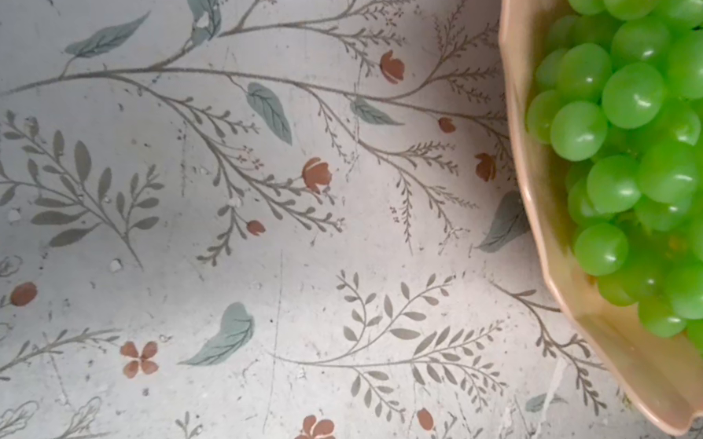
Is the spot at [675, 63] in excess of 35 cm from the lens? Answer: nope
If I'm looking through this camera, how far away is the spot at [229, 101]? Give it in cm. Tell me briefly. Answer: Around 19.8 cm.
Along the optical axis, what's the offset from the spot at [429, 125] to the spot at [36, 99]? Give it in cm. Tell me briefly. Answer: Close to -5.1 cm.
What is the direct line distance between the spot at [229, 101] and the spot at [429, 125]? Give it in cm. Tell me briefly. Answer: Close to 8.1 cm.
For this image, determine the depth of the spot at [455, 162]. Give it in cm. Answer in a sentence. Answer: It's about 23.0 cm away.
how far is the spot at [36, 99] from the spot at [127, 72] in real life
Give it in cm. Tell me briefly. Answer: About 2.9 cm apart.
